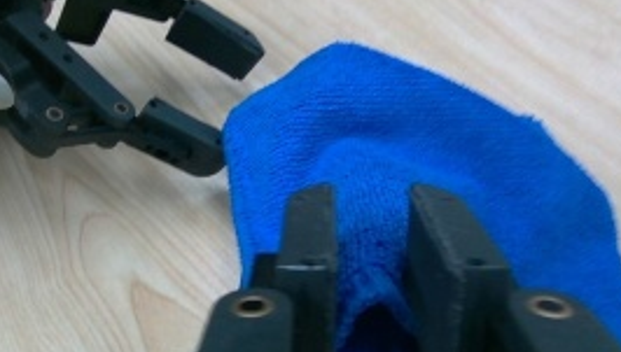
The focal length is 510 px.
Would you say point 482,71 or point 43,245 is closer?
point 43,245

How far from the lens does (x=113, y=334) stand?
181 millimetres

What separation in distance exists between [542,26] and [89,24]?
0.731 feet

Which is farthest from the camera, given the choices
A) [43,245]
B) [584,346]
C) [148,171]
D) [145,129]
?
[148,171]

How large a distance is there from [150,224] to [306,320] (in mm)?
149

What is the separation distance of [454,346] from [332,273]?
2.1 cm

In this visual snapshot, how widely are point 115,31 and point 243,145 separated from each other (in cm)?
18.0

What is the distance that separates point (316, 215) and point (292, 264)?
0.018 metres

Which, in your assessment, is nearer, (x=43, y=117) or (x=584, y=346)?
(x=584, y=346)

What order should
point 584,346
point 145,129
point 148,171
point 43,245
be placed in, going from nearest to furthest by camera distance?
point 584,346 → point 145,129 → point 43,245 → point 148,171

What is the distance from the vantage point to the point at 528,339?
0.198 ft

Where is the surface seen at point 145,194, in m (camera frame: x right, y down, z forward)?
(-0.071, 0.008, 0.221)

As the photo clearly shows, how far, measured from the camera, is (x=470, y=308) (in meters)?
0.073

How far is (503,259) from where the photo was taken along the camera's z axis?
7.4 centimetres

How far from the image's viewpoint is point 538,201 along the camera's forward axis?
148mm

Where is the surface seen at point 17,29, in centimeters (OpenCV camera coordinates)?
(-9.4, -4.7, 16.7)

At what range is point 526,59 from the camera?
0.821 feet

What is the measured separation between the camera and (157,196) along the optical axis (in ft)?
0.717

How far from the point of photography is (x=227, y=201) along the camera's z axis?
8.39 inches

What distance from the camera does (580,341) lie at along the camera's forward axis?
0.059m

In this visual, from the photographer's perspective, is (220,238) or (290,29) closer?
(220,238)

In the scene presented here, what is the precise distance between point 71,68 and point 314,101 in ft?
0.267

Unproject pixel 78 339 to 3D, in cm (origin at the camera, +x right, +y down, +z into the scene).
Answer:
(-8.3, 5.9, 18.1)
